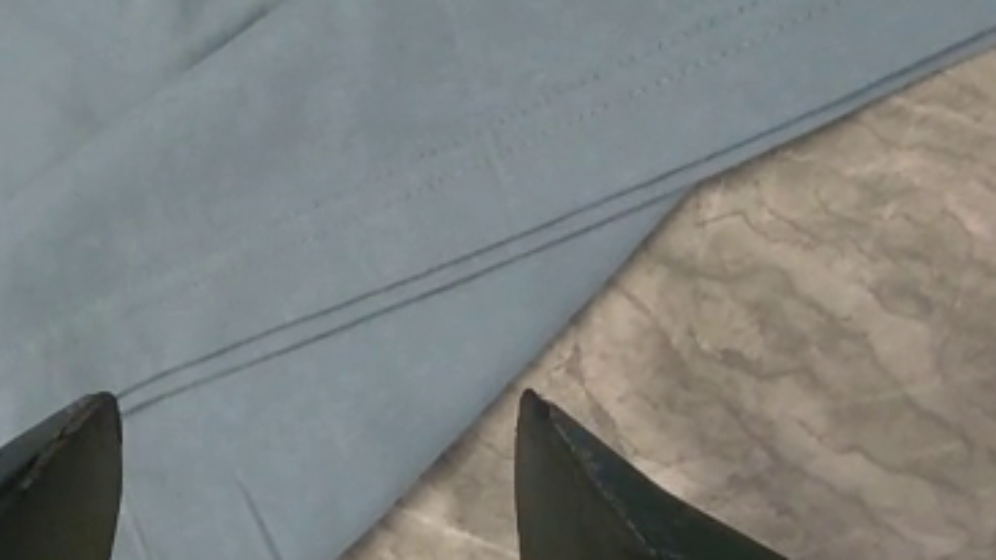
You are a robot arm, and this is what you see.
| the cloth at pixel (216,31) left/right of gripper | left |
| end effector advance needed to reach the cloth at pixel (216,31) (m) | 0.12 |
